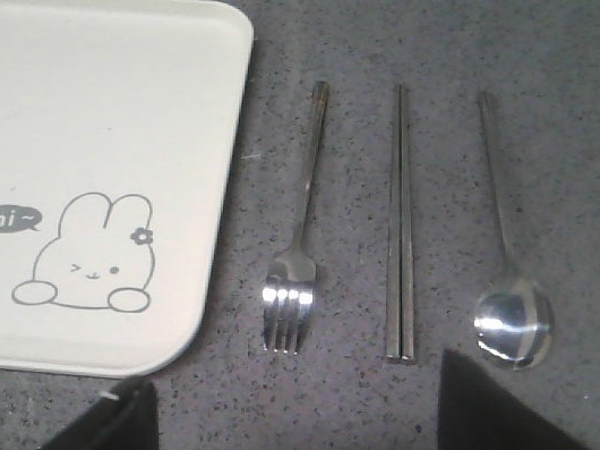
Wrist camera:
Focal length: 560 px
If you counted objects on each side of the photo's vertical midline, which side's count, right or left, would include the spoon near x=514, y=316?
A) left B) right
B)
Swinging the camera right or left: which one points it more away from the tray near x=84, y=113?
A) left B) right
B)
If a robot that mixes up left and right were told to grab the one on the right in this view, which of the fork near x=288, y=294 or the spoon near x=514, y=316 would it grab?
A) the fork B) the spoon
A)
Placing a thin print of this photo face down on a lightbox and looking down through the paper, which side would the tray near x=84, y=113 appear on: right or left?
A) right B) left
A)
